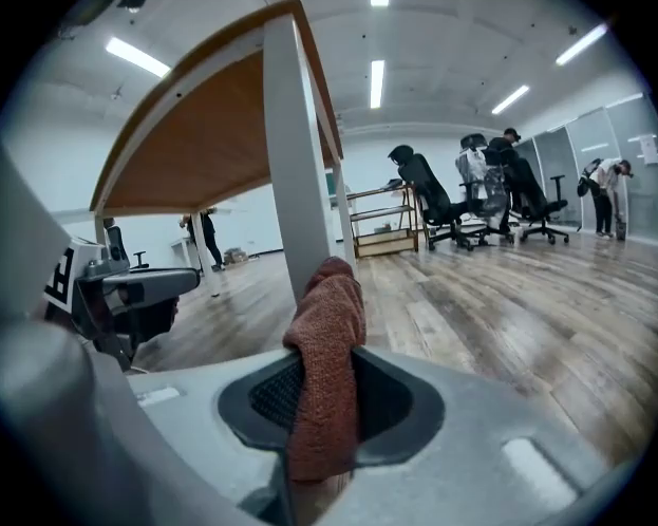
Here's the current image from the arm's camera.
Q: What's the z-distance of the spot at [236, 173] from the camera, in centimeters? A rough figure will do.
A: around 73 centimeters
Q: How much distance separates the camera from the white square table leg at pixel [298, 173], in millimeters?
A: around 149 millimeters
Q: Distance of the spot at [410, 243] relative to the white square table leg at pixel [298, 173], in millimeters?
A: around 1601 millimeters
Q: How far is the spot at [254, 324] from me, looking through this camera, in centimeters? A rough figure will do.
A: around 62 centimeters
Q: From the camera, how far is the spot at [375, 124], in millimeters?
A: around 3078 millimeters
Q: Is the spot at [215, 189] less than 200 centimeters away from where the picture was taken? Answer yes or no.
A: yes
